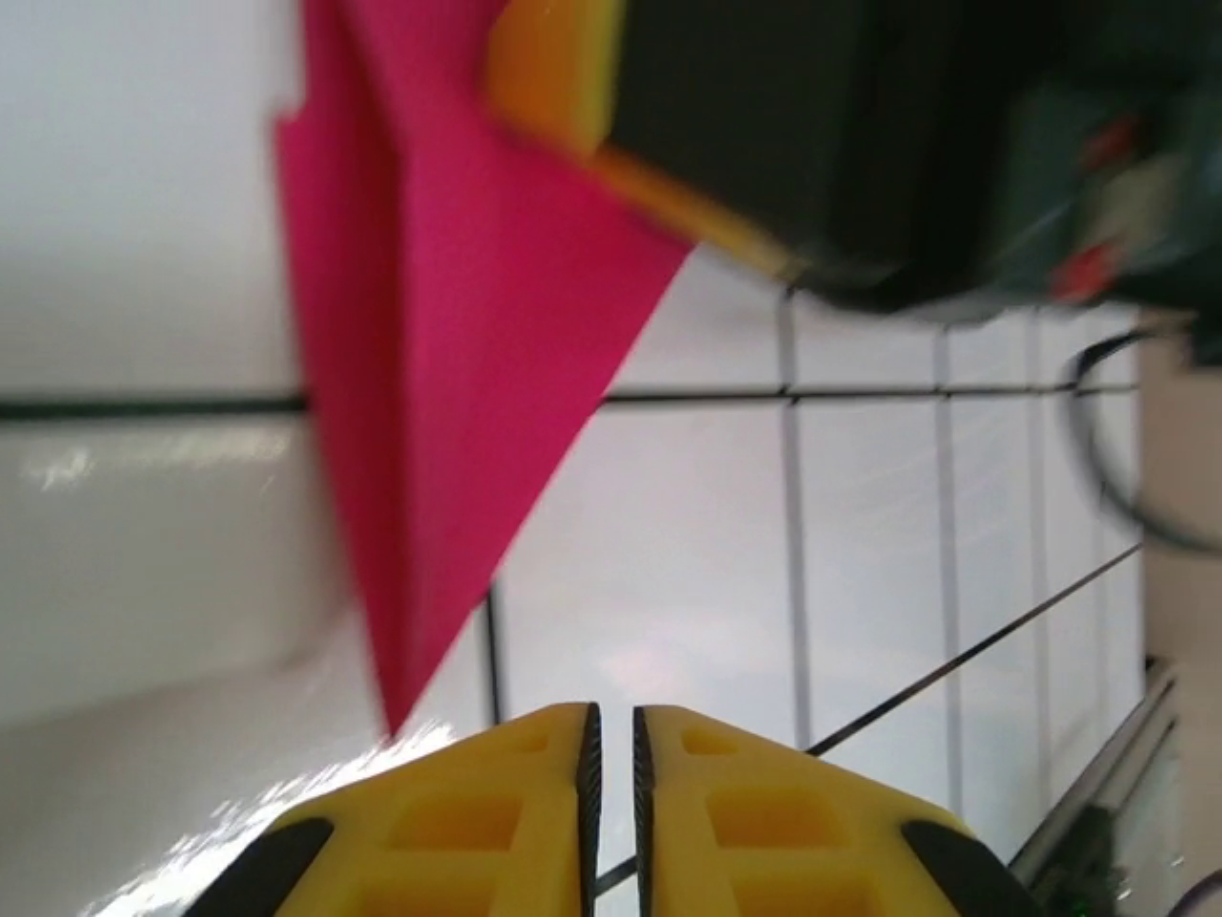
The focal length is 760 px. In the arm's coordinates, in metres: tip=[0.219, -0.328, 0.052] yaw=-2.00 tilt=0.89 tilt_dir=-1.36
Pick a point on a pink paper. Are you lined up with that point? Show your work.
Pink paper: pixel (478, 287)
Where the gripper would land if lowered straight down: (451, 680)
Offset right in the image ≈ 0.008 m
Offset up in the image ≈ 0.065 m
Image right, in the arm's axes = (cos(yaw), sin(yaw)) = (cos(-2.00), sin(-2.00)) = (-0.416, -0.909)
Image up, in the arm's axes = (-sin(yaw), cos(yaw)) = (0.909, -0.416)
Move = offset right * image right + offset up * image up = 0.008 * (-0.416, -0.909) + 0.065 * (0.909, -0.416) = (0.056, -0.034) m
Target = tip + move = (0.219, -0.328) + (0.056, -0.034) = (0.275, -0.362) m
Distance to move = sqrt(0.056^2 + (-0.034)^2) = 0.066 m
Lined up (within 0.02 m)? 0.066 >= 0.02, so no
